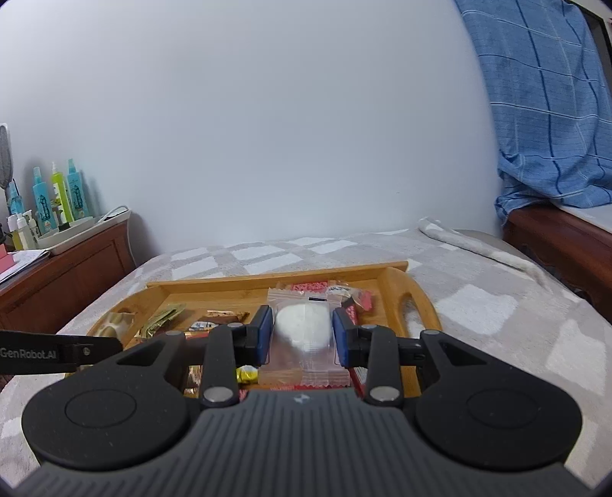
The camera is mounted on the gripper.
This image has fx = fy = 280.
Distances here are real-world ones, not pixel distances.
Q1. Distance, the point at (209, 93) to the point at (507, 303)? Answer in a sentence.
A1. The distance from the point at (209, 93) to the point at (507, 303) is 69.8 centimeters.

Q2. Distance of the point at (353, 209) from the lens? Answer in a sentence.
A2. From the lens, the point at (353, 209) is about 63.9 centimeters away.

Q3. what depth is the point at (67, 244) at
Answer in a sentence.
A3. The distance from the camera to the point at (67, 244) comes out to 45.9 centimeters.

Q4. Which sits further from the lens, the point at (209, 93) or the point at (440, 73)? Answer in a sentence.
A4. Between the point at (209, 93) and the point at (440, 73), the one that lies farther from the camera is the point at (209, 93).

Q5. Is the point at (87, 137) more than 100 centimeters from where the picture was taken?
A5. no

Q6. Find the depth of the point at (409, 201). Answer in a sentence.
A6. Seen from the camera, the point at (409, 201) lies at a depth of 61.3 centimeters.

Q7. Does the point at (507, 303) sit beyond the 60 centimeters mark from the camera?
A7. no

